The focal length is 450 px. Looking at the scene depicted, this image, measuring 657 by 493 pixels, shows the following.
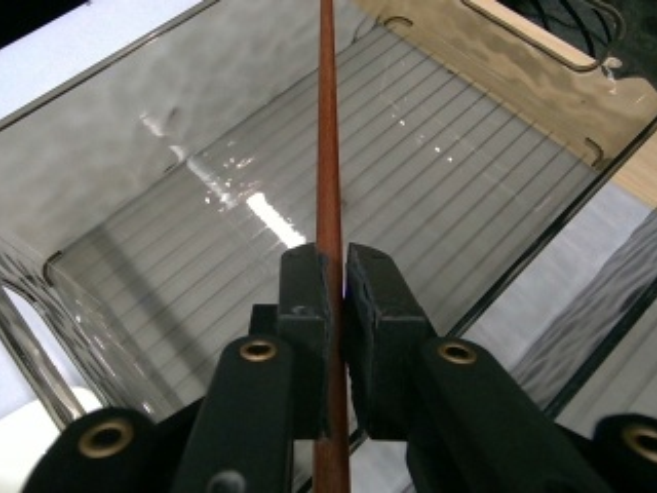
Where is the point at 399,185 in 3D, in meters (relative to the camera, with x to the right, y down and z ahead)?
(0.035, -0.030, 0.229)

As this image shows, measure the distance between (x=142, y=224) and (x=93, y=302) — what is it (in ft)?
0.144

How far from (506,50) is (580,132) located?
5.9 cm

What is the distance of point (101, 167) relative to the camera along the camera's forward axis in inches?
7.50

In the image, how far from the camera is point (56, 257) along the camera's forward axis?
0.663 ft

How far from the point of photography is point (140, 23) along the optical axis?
27.2 centimetres

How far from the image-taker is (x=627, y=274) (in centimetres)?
16.7

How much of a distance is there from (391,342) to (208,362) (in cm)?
13.3

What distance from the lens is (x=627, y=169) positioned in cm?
23.7

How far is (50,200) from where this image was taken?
0.593ft

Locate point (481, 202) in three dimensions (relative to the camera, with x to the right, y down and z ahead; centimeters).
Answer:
(7.5, -2.2, 22.7)

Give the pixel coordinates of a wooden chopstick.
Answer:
(325, 134)

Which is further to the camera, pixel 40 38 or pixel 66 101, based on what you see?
pixel 40 38

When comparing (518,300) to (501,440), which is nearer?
(501,440)

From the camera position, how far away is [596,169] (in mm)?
237

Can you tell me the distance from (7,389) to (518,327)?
22.2cm

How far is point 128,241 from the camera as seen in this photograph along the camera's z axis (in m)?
0.209

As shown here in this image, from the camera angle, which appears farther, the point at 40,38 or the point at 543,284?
the point at 40,38
